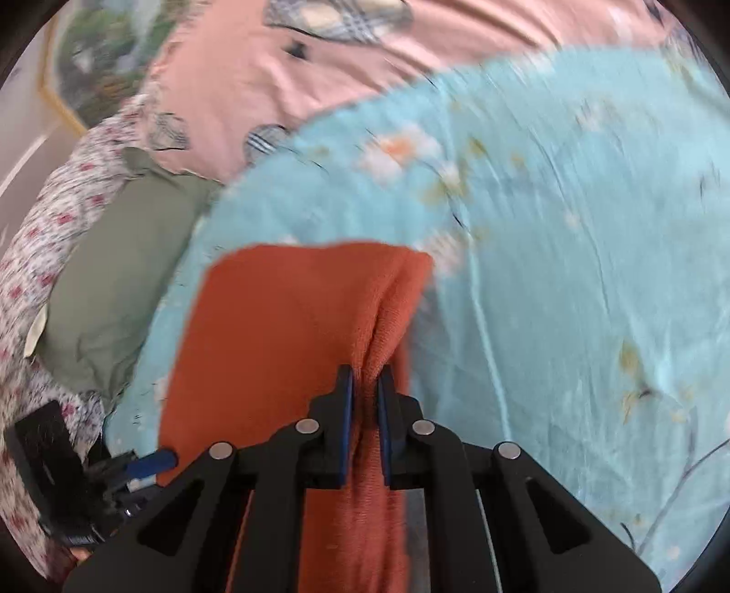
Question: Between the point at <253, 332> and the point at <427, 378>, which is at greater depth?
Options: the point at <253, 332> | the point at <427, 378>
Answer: the point at <253, 332>

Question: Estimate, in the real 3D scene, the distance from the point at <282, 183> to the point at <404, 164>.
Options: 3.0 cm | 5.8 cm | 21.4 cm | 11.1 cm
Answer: 21.4 cm

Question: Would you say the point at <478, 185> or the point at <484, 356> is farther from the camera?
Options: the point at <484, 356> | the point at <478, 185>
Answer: the point at <478, 185>

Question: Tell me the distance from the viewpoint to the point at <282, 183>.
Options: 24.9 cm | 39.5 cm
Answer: 39.5 cm

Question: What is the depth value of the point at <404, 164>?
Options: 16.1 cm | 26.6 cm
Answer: 26.6 cm

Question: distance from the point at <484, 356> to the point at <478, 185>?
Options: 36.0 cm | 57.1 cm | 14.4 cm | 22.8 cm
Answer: 14.4 cm

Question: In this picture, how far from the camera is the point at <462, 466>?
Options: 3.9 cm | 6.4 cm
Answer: 6.4 cm

